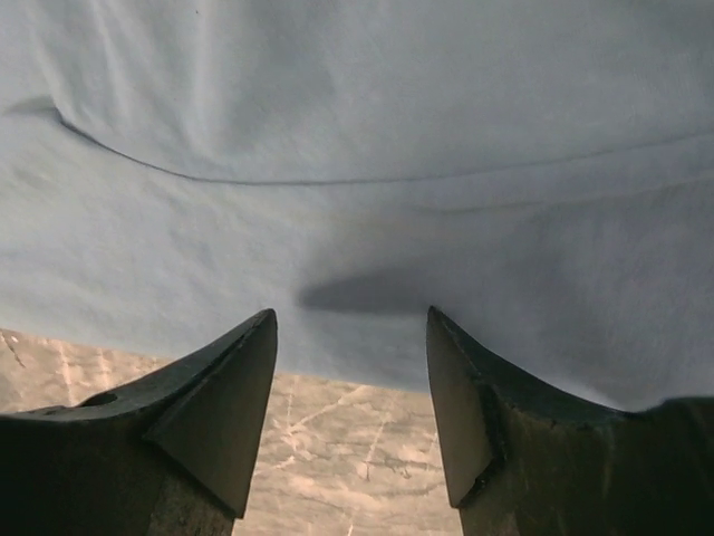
[request] Gripper pointing at the cloth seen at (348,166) with under 0.78 inches of offset from its axis?
[reply] No
[request] How much approach distance remains between the fingertips and the cloth? A rough figure will do.
[reply] 1 inch
